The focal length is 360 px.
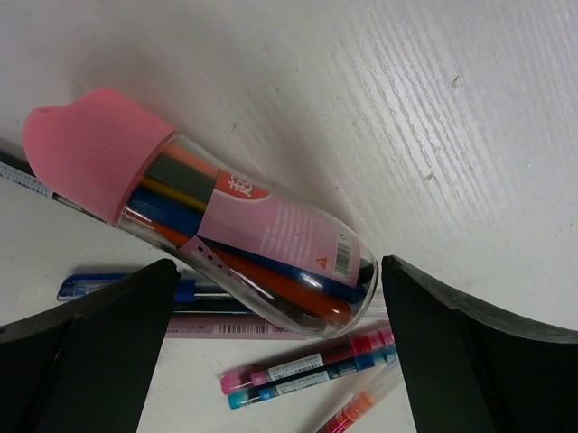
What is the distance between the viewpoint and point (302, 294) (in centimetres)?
12.0

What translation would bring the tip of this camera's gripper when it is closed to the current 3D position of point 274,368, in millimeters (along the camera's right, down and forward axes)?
(-4, 61, 41)

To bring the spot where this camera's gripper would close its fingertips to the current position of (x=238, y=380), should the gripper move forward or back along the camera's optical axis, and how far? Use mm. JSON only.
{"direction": "forward", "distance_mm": 45}

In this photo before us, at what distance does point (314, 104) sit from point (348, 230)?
53 mm

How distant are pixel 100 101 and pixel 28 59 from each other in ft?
0.137

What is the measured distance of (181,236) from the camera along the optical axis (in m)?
0.116

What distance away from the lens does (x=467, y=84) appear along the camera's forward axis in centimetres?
14.5

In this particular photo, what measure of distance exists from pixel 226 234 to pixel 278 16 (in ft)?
0.273

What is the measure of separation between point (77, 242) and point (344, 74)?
139 mm

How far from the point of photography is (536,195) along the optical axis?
0.166 m

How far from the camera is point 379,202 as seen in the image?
0.163 meters

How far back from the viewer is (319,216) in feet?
0.442

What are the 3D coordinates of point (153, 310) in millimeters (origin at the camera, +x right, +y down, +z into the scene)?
(-48, 32, 124)

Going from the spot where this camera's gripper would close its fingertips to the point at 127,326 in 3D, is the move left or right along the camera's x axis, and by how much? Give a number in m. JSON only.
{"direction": "left", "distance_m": 0.043}

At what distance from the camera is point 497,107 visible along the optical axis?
0.149 meters

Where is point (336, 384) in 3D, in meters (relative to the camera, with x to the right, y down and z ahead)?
(0.027, 0.096, 0.206)

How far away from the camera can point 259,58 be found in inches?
5.38

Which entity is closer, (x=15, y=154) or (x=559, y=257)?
(x=15, y=154)

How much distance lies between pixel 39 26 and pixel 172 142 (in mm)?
67

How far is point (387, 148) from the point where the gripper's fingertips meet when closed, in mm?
68

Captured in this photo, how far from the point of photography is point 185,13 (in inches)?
5.09

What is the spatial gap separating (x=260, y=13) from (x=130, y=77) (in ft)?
0.181

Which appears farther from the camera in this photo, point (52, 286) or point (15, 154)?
point (52, 286)

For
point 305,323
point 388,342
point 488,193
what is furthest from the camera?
point 388,342

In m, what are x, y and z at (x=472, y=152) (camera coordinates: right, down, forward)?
(0.080, -0.030, 0.156)

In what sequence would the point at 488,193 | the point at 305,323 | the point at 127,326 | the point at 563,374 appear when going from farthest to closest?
the point at 488,193 > the point at 305,323 > the point at 127,326 > the point at 563,374

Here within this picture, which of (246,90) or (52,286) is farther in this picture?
(52,286)
